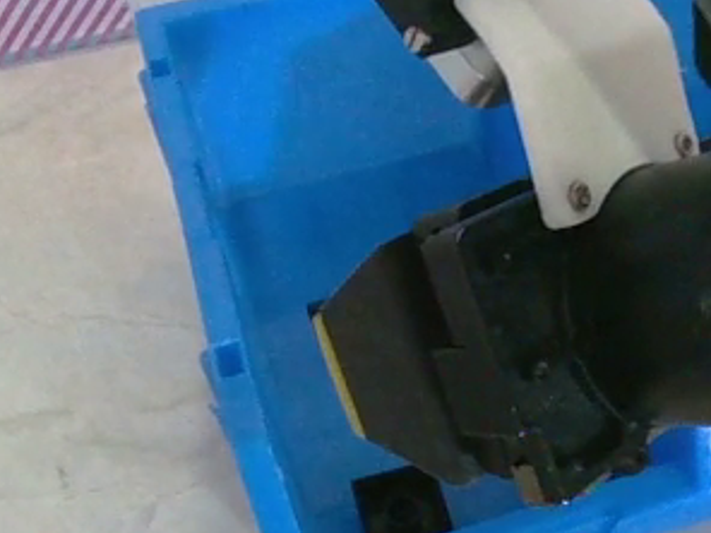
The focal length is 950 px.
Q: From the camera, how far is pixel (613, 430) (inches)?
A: 7.7
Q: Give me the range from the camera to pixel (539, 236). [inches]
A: 7.5
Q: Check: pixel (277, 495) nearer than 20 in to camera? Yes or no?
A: yes
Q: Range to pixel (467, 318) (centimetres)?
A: 18.2
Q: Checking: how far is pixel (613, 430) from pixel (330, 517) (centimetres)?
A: 19.0
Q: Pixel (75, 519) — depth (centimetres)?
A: 37.6
